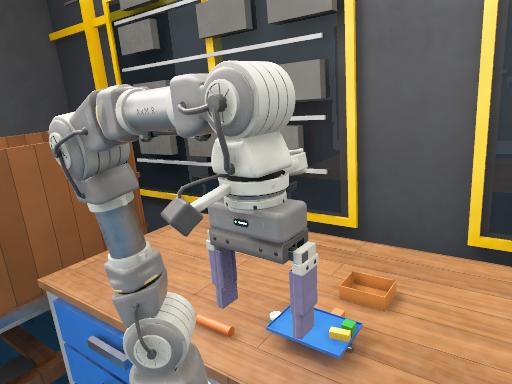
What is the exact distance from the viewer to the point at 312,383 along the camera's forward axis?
106.3cm

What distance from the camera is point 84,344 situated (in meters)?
1.676

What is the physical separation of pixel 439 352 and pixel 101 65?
431.5 centimetres

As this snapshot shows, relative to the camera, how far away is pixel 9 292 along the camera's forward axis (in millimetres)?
2026

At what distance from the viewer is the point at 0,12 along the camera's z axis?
13.893 feet

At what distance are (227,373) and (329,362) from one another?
31.4 cm

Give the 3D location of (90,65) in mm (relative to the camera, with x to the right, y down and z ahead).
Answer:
(-1966, -1503, 4407)

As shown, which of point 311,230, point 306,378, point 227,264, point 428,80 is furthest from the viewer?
point 311,230

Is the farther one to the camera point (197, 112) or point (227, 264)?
point (227, 264)

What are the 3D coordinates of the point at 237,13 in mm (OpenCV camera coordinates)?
(-140, -1354, 2813)

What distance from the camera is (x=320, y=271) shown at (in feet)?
5.594

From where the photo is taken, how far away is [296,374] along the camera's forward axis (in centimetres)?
110.1

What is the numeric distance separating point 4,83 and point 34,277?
327.5cm

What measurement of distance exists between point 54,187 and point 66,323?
2.702 feet

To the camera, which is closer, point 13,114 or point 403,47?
point 403,47

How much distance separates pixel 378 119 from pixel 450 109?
1.466 ft

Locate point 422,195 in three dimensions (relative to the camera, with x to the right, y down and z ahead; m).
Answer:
(1.127, 0.024, 2.510)

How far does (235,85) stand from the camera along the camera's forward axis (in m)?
0.314

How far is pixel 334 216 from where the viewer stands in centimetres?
288.2

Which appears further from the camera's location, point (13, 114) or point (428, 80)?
point (13, 114)

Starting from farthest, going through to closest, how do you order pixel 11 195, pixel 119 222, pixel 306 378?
pixel 11 195 > pixel 306 378 > pixel 119 222

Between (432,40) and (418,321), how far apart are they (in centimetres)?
173.8

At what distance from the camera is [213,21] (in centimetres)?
296.5
